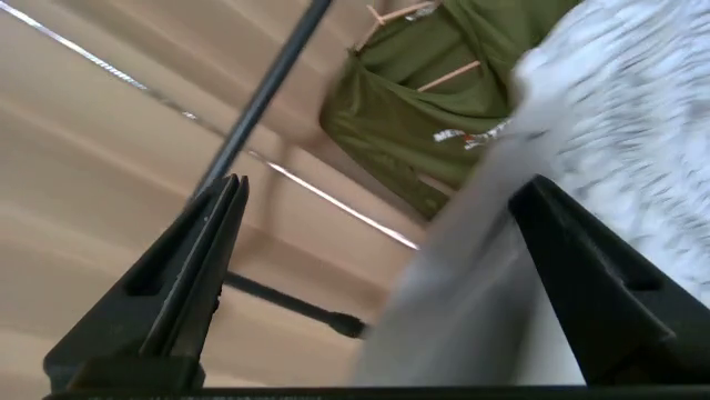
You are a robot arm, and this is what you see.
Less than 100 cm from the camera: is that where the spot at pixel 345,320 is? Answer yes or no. yes
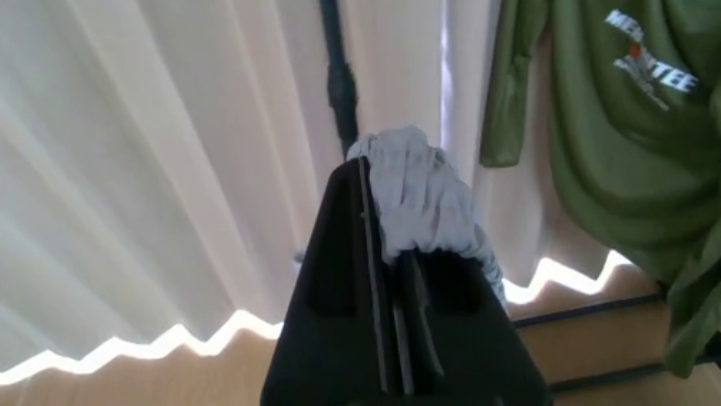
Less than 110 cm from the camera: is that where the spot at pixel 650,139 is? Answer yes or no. yes
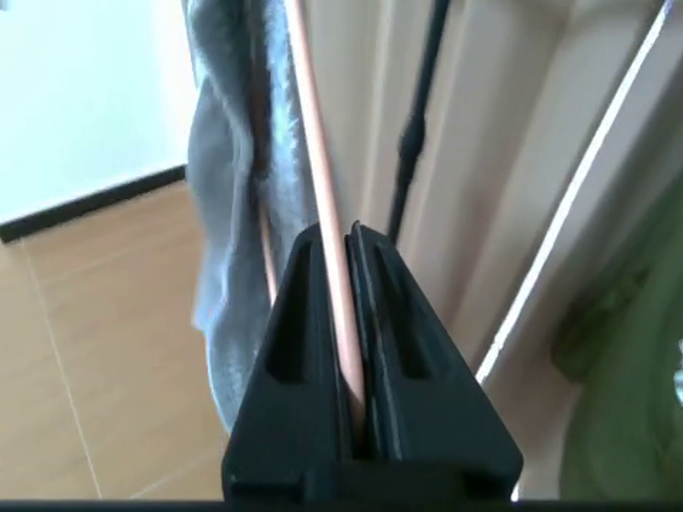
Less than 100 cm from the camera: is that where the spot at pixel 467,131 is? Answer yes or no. yes
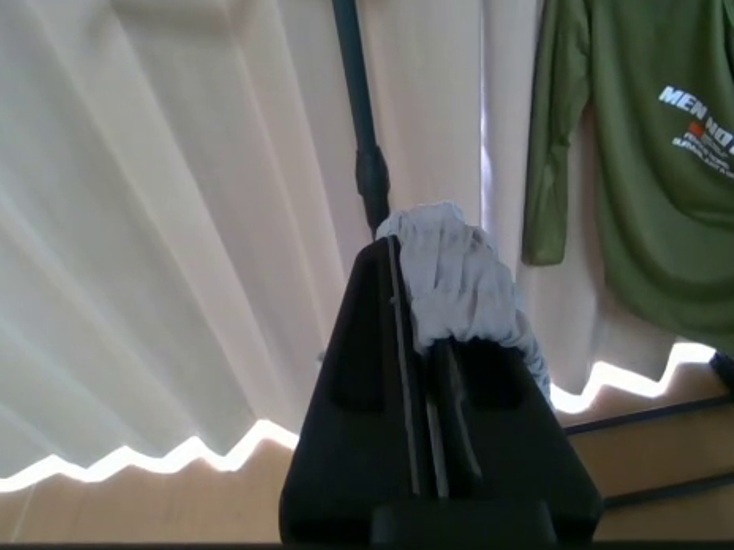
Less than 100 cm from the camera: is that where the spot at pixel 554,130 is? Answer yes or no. yes
